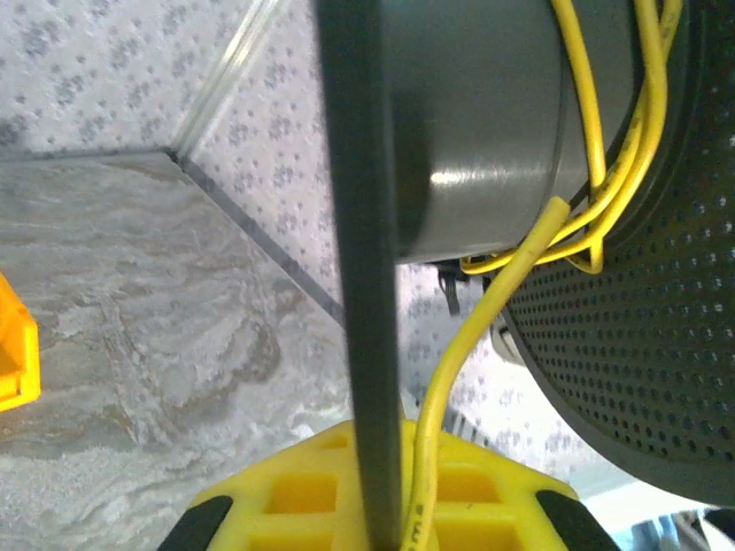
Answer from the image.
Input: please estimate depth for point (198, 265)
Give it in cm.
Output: approx. 66.5 cm
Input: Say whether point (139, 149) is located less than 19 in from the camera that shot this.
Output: no
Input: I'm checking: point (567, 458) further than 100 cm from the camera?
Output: no
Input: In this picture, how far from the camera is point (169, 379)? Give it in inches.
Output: approx. 20.0 in
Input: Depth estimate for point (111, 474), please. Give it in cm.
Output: approx. 40.4 cm
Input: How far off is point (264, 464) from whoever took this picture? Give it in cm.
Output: approx. 7.3 cm
